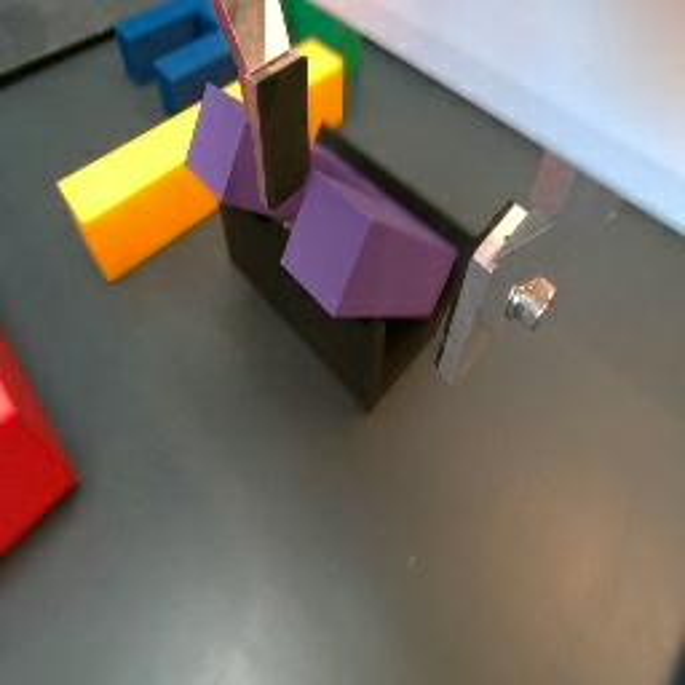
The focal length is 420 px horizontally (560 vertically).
### Which of these is closer to the viewer: pixel (386, 78) or pixel (448, 228)?
pixel (448, 228)

### Pixel (400, 416) — depth (millimetres)? No need to be exact. Leave out the unit.
216

### I want the one farther from the camera, pixel (84, 370) or pixel (193, 541).
pixel (84, 370)

### Checking: how far is pixel (250, 260) from my camera right now (millimetres)? No need to be exact. Leave out the unit.
242

### Estimate depth: pixel (210, 410). In millimetres, please. No need to be exact. Leave out the unit.
217

